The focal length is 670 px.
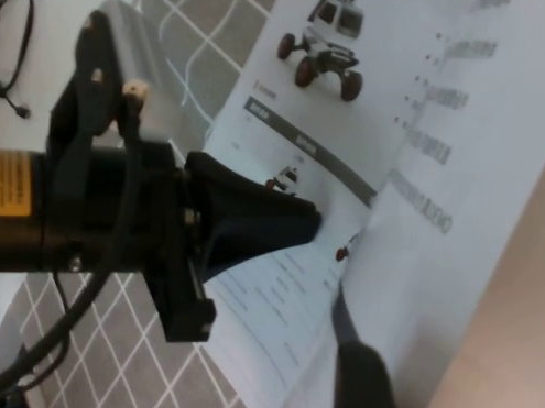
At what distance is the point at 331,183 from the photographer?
37.6 centimetres

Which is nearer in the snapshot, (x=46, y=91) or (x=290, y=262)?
(x=290, y=262)

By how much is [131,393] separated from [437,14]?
329 mm

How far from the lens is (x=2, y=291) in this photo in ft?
2.145

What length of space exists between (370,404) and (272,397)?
11.86 inches

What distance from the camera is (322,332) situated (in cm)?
35.3

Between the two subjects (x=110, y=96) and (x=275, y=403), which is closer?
(x=110, y=96)

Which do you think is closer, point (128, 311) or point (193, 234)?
point (193, 234)

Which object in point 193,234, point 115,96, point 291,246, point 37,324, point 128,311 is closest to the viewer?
point 115,96

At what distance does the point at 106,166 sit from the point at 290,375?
163 millimetres

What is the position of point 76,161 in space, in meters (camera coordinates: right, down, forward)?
(-0.082, -0.018, 0.276)

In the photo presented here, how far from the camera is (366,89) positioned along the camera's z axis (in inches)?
14.56

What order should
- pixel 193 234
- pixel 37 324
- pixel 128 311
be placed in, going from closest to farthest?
pixel 193 234
pixel 128 311
pixel 37 324

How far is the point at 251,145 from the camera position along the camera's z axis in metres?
0.433

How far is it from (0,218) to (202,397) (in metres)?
0.209

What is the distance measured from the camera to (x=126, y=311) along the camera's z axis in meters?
0.505

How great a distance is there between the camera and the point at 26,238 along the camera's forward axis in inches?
10.88

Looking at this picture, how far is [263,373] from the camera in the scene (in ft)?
1.284

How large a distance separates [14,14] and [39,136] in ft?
0.594

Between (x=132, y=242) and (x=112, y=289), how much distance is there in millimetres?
241

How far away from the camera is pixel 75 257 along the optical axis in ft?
0.948

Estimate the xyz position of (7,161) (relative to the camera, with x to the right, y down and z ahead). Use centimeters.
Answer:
(-11.2, -1.8, 28.0)

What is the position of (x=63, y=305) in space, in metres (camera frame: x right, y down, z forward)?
(-0.179, 0.087, 0.565)
